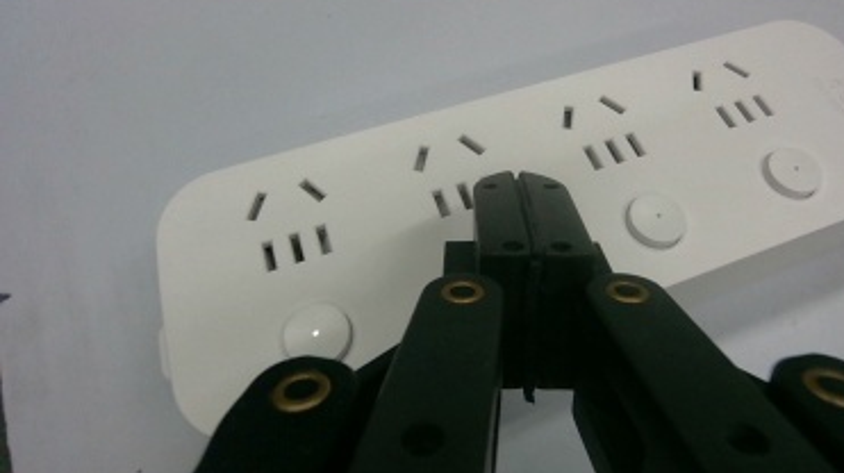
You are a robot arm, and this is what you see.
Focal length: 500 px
the round white button width estimate - 1.5cm
